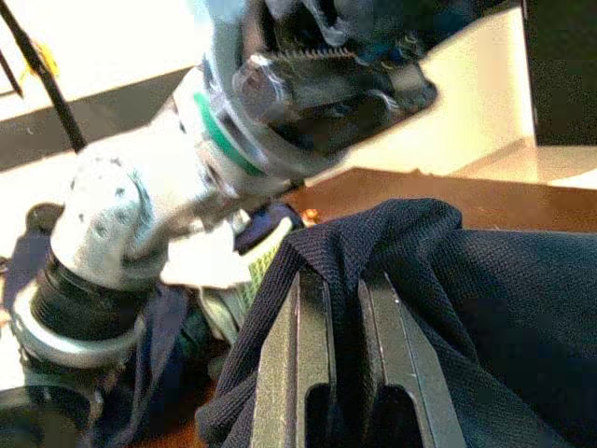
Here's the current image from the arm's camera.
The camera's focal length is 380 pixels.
How far does the spot at (257,186) lie from the point of view of this shot? Round it. Reply in plain English.
The z-distance from the camera to the spot at (257,186) is 16cm.

The spot at (321,109) is how far from the camera? Round it. Reply in plain English.
The spot at (321,109) is at a depth of 10cm.

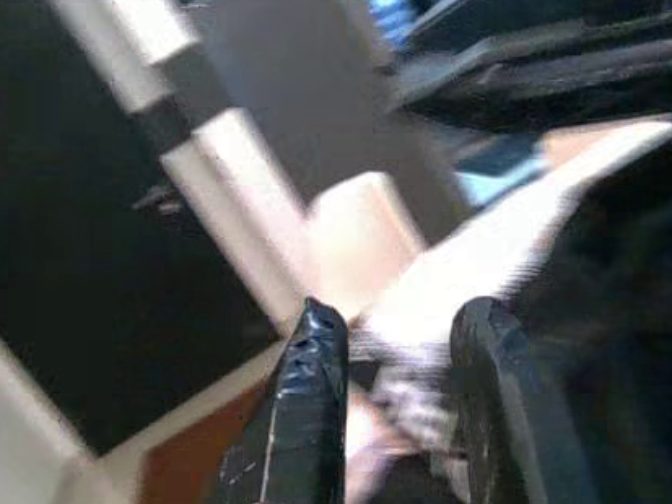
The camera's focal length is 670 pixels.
How far does the spot at (319,454) lie from the point of view of this shot? Round it. Reply in plain English.
The z-distance from the camera to the spot at (319,454) is 7cm.

The spot at (296,493) is how far from the camera? Round it. Reply in plain English.
The spot at (296,493) is at a depth of 7cm.

